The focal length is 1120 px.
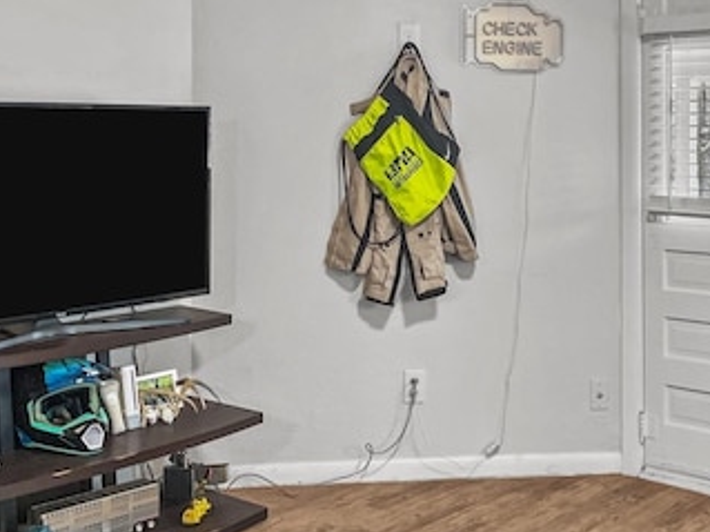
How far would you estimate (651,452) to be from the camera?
4.36m

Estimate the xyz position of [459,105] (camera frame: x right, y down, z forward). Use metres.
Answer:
(0.41, -0.63, 4.33)

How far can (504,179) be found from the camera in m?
4.36

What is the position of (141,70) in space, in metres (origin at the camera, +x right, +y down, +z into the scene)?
(-0.77, -0.71, 4.13)

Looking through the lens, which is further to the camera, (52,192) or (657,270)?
(657,270)

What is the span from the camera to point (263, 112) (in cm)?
430

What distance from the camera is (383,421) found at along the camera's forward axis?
4422mm

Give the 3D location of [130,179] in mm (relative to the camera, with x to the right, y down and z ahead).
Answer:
(-730, -287, 3756)

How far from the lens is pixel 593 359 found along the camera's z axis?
4.42 meters

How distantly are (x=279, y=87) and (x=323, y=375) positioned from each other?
112 cm

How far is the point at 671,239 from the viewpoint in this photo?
4228 mm

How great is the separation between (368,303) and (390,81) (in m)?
0.86

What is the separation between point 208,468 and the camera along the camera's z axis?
4.27 m

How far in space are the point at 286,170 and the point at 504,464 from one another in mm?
1437

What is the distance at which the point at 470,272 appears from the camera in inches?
173

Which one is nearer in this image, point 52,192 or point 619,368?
point 52,192

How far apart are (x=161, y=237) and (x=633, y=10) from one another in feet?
6.48

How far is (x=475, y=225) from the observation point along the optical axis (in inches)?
172

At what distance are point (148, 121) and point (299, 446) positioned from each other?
1.42m

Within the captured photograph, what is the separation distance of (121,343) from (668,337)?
2.06 metres
